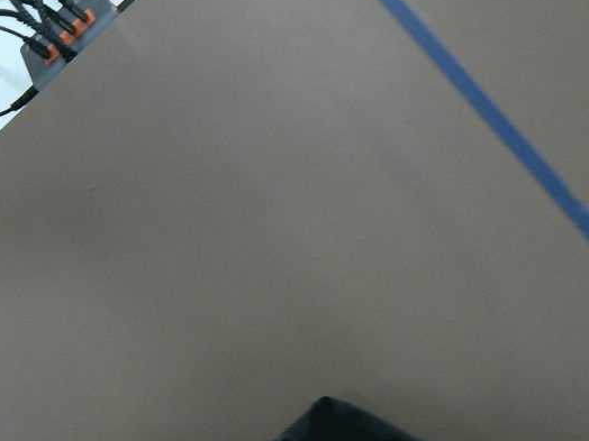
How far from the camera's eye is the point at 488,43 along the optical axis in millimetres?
296

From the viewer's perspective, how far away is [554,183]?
11.24 inches

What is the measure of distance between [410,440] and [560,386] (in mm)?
84

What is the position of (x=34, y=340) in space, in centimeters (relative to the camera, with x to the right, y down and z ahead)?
(-17.1, 7.9, 33.9)

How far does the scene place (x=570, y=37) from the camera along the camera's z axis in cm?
28.8

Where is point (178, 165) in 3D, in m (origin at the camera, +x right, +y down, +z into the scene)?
(-0.074, -0.035, 0.328)

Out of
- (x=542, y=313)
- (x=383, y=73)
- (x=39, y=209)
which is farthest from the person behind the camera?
(x=39, y=209)

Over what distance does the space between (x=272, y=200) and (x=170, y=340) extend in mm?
107

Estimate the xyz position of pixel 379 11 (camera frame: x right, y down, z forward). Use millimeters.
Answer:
(51, -125, 309)

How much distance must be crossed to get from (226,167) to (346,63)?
9.7 centimetres

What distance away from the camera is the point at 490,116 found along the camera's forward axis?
0.965ft

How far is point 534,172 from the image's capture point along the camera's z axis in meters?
0.29

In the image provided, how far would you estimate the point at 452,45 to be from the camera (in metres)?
0.30

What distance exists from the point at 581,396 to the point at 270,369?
0.17 m

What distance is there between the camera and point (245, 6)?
1.070 feet

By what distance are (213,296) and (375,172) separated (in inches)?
4.86

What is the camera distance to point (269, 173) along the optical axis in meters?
0.32

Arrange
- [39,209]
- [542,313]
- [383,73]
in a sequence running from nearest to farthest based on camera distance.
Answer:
[542,313] < [383,73] < [39,209]

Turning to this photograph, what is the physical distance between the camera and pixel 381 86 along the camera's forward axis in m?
0.31

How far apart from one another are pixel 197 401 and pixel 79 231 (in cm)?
13.3

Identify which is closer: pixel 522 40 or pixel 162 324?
pixel 522 40

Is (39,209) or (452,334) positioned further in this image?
(39,209)

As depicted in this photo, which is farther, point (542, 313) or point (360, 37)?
point (360, 37)
